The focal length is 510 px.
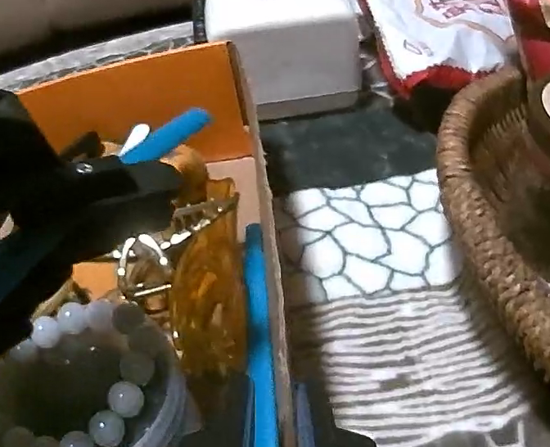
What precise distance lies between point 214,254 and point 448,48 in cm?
25.0

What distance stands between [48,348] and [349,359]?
15.5 cm

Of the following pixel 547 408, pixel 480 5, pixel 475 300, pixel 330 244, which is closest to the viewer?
pixel 547 408

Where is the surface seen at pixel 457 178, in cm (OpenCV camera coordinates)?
(9.3, -2.3, 24.6)

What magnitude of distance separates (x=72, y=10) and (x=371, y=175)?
3.019ft

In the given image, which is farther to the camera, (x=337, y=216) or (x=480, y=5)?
(x=480, y=5)

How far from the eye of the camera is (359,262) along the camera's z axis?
1.021 ft

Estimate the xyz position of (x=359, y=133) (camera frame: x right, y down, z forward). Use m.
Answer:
(0.069, -0.073, 0.404)

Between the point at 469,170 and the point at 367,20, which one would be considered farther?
the point at 367,20

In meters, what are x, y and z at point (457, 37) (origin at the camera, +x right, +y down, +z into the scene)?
(0.150, -0.156, 0.379)

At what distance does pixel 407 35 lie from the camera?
0.390 metres

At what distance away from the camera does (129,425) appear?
176 millimetres

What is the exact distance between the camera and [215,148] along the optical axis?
0.378 m

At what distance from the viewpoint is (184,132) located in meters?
0.204

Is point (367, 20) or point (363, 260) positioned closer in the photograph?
point (363, 260)

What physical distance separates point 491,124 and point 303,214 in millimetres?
147

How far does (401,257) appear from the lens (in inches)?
12.16

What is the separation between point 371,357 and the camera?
264mm

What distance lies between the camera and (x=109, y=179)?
169 millimetres

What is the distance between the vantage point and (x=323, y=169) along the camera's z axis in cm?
37.8

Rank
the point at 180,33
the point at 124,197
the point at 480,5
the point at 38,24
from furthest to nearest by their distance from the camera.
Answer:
the point at 38,24 > the point at 180,33 > the point at 480,5 > the point at 124,197

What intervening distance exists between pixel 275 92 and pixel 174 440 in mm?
303

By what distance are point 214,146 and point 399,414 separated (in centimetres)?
23.5
